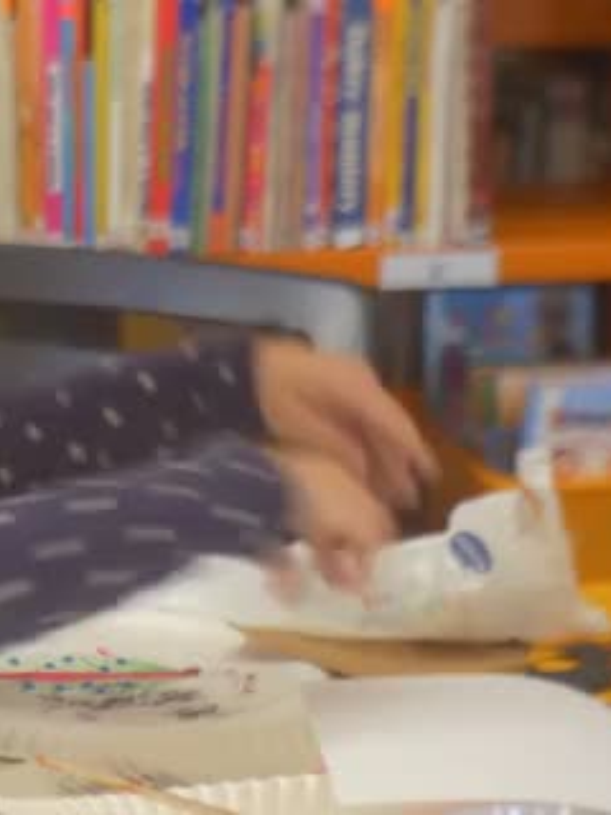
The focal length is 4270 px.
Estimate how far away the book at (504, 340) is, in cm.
277.8
